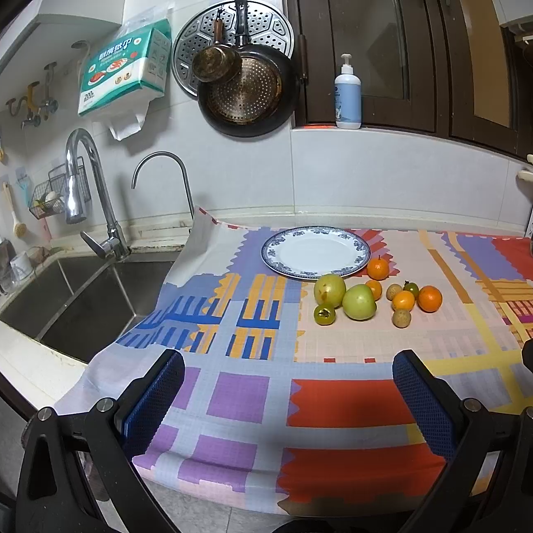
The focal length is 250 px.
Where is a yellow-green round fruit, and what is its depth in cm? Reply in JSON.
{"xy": [330, 290], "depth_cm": 34.9}
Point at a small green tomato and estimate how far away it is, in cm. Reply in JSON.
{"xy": [323, 313], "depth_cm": 33.8}
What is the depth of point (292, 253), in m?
0.514
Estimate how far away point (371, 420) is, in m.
0.221
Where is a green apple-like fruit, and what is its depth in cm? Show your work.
Pixel: (358, 303)
Edge pixels: (355, 320), (364, 283)
Apparent size = sqrt((364 - 355)^2 + (320 - 283)^2) = 38 px
True size: about 5.2 cm
Distance from the camera = focal length * true size / apparent size = 250 * 5.2 / 38 = 34.2 cm
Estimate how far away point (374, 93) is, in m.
0.473
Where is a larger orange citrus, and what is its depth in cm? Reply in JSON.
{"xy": [429, 299], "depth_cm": 33.4}
